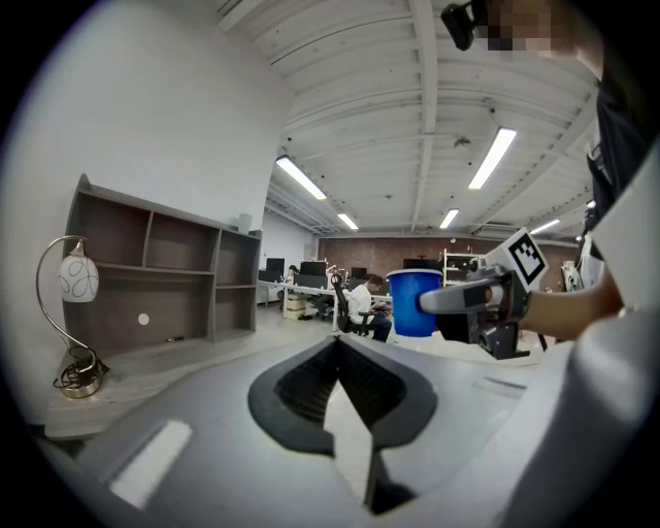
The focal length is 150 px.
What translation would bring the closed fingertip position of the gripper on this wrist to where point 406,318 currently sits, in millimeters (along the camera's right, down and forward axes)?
(78, 10, 56)

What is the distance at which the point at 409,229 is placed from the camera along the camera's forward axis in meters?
4.579

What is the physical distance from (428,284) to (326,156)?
2670mm

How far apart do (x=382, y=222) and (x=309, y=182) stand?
298.8 centimetres

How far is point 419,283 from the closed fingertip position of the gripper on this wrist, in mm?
109

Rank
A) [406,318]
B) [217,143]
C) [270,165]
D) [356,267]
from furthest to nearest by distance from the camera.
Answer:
[356,267] > [270,165] > [217,143] > [406,318]

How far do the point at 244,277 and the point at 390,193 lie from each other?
329.9 centimetres

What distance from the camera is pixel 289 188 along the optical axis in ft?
10.411

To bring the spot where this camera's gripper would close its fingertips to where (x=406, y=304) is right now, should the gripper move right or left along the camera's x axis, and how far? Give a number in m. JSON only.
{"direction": "right", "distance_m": 0.079}

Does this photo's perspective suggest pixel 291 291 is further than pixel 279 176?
Yes

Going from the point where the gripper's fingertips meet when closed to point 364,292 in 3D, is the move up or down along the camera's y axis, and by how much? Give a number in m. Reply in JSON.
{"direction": "down", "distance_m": 0.335}

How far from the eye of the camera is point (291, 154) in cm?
214.0

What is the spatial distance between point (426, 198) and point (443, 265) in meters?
2.157

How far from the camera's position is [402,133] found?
5.104 ft

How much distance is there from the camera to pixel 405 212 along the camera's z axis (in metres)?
3.971

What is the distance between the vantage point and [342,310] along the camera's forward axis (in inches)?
81.06

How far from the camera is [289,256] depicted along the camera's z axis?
466.9 cm

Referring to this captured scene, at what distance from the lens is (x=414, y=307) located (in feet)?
0.531

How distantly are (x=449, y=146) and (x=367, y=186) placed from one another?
166.2cm

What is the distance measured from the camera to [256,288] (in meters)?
0.857

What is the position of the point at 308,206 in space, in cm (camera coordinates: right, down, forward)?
(-63.3, -154.3, 401.5)

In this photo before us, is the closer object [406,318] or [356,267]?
[406,318]

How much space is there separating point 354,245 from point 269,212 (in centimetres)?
282.1

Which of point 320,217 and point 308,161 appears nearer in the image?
point 308,161

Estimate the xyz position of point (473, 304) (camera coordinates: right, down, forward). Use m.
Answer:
(0.146, 0.042, 0.125)

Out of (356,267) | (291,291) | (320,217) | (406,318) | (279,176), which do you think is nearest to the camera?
(406,318)

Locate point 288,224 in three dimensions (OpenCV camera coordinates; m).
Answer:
(-1.362, -1.228, 4.621)
